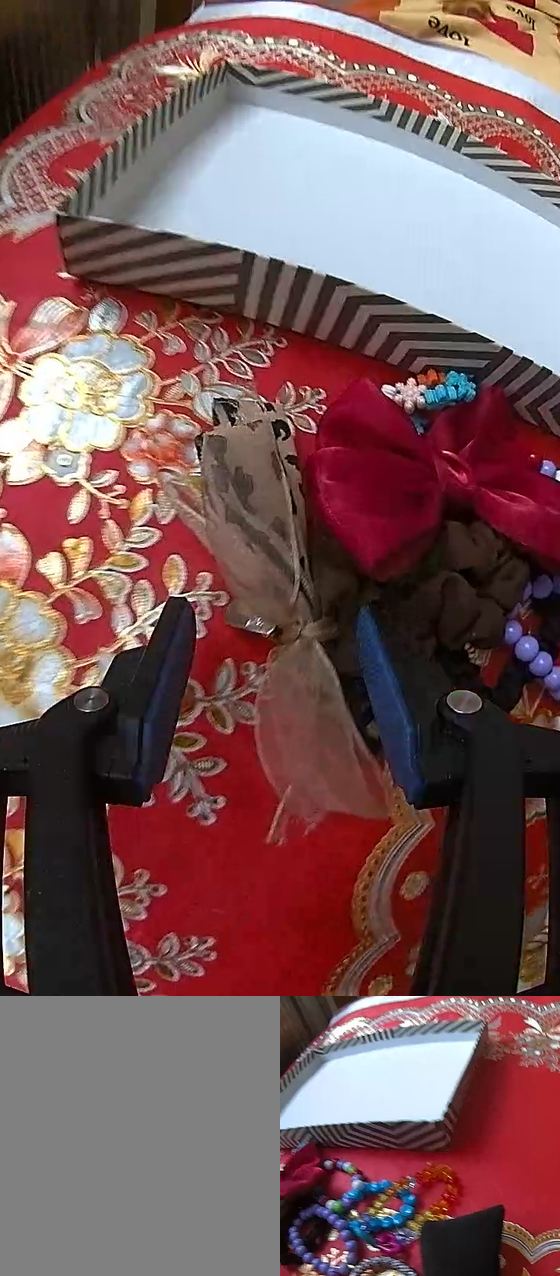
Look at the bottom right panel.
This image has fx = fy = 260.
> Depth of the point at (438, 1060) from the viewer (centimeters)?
around 34.0 centimeters
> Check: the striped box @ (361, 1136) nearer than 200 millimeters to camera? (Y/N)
N
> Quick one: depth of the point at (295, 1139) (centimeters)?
around 27.7 centimeters
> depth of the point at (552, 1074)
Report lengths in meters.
around 0.271 meters
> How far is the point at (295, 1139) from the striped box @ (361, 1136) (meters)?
around 0.099 meters
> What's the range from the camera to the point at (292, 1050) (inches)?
around 27.5 inches
